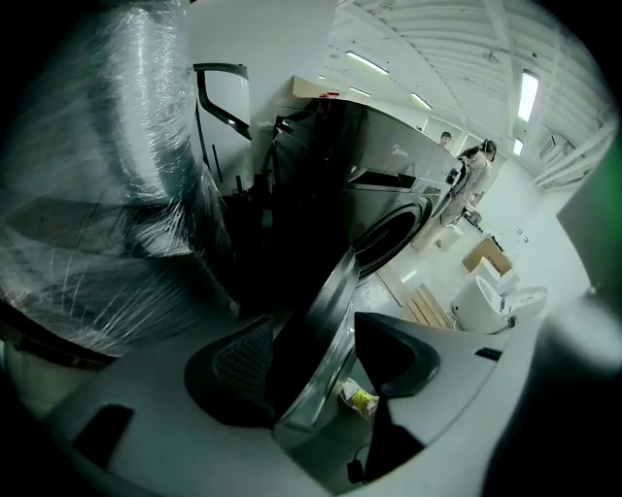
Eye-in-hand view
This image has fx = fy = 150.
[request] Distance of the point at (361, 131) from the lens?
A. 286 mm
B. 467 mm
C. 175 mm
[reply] C
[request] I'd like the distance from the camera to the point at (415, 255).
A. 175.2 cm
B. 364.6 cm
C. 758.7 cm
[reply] A
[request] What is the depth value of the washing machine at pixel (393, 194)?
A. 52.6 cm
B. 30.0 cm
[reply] B
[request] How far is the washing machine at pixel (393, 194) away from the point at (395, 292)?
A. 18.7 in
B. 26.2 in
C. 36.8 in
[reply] C
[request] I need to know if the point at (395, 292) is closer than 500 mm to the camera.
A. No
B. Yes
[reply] A
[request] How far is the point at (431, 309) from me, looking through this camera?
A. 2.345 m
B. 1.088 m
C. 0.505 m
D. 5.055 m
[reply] B
